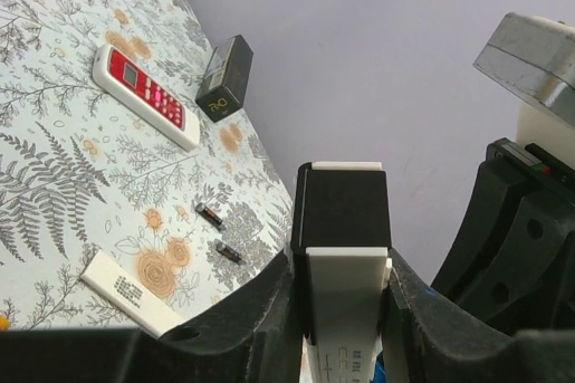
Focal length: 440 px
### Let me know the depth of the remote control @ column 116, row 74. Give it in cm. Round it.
Approx. 42 cm

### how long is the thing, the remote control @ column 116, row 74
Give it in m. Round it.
Approx. 0.13 m

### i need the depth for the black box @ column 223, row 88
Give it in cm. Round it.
Approx. 57 cm

